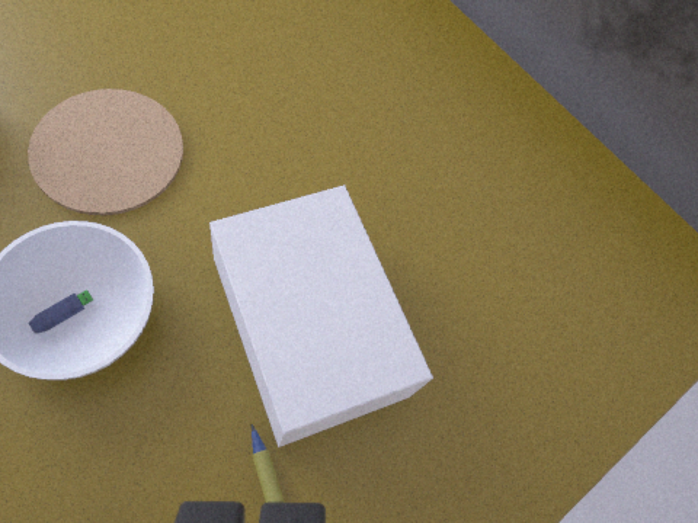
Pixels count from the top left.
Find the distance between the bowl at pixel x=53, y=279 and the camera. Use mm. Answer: 355 millimetres
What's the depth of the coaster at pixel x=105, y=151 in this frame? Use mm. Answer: 399 millimetres
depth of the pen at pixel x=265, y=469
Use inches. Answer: 12.8 inches
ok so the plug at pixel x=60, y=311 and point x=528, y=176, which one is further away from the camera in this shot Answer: Point x=528, y=176
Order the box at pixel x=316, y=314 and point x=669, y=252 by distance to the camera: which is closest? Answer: The box at pixel x=316, y=314
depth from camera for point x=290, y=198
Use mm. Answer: 412 millimetres
